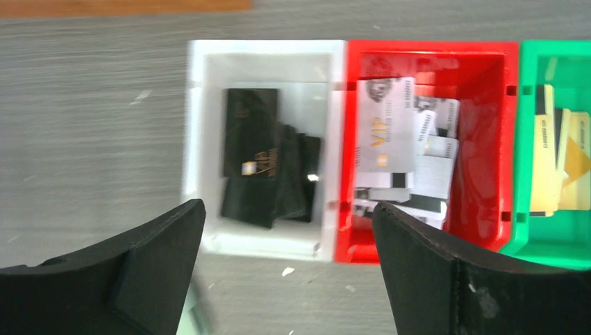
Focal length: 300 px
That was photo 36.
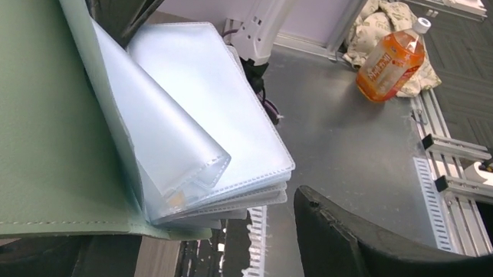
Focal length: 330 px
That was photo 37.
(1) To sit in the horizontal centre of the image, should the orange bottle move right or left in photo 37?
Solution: left
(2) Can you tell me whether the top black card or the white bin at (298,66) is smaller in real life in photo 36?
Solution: top black card
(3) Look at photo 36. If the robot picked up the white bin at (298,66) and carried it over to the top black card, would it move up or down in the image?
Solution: down
